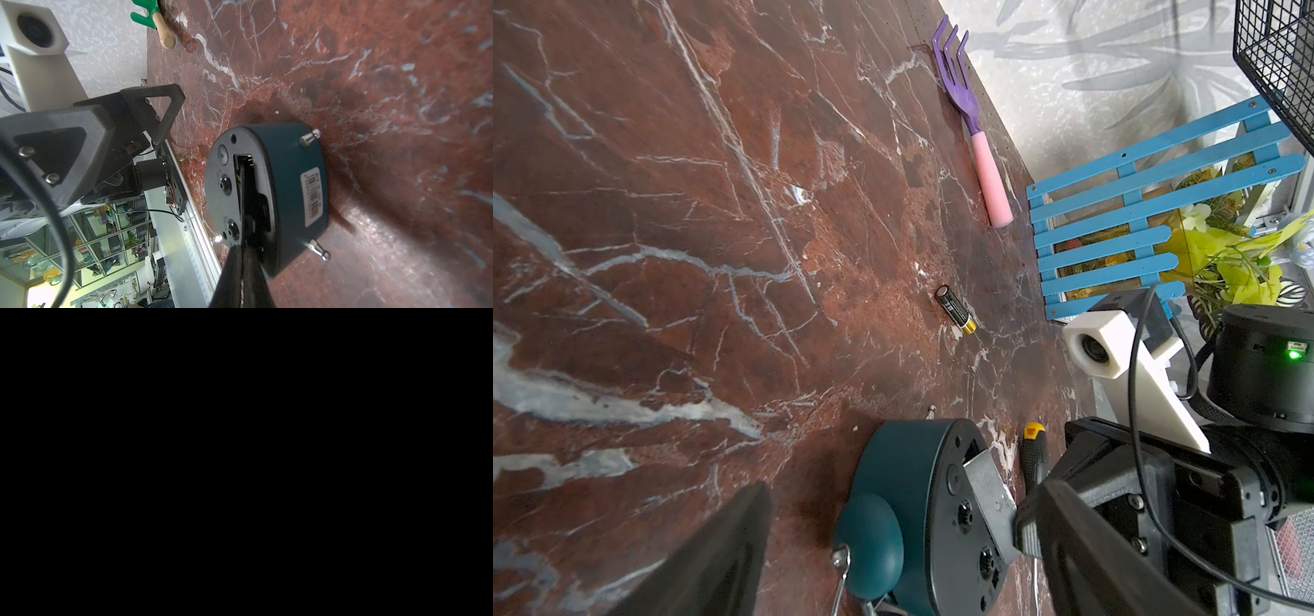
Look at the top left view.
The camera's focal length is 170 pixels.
Camera-to-point (388, 128) range? (in inches) No need to be exact. Spell it out. -> three inches
Work out whether point (132, 75) or the marble table at pixel (373, 79) is the more distant one. -> point (132, 75)
Quick one: depth of point (419, 209)? (in inches) No need to be exact. Spell it out. -> three inches
Is the gap between the camera and point (179, 105) smaller than 10 inches? Answer yes or no. -> yes
Compute the depth of point (366, 289) in camera coordinates. (in inches) No need to be exact. Spell it out. -> four inches
